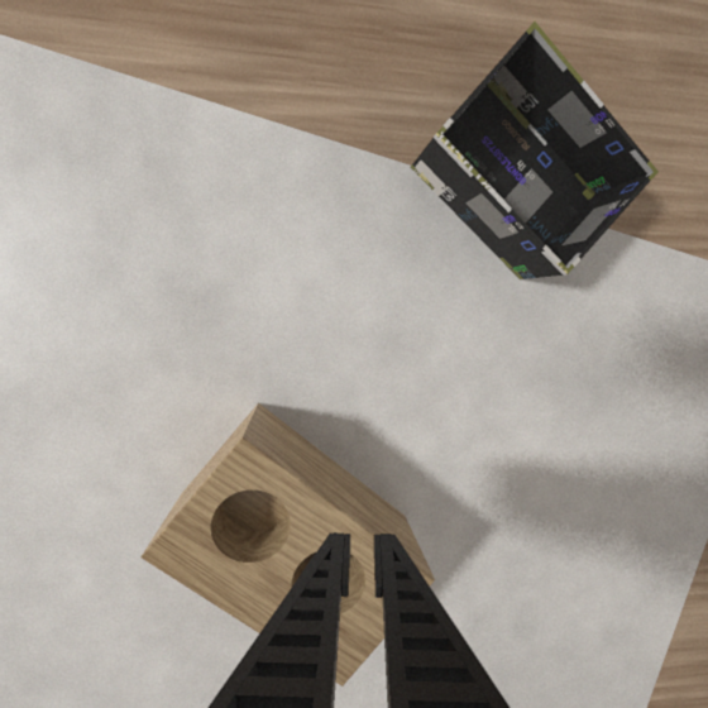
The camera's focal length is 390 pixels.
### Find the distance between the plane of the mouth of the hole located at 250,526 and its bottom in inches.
0.8 inches

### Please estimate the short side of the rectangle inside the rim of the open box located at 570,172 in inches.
2.1 inches

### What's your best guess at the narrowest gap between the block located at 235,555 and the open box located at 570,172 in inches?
5.1 inches

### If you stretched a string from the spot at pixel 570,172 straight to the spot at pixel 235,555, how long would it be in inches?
9.0 inches

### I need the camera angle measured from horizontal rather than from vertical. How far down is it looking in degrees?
80°

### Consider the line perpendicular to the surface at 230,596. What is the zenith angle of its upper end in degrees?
0°

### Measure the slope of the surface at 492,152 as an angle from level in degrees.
0°

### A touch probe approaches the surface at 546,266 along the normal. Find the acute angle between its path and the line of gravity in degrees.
90°

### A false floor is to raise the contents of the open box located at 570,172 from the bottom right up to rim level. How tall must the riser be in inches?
1.4 inches

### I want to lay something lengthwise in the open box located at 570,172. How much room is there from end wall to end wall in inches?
2.9 inches

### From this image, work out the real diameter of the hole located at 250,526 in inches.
1.1 inches

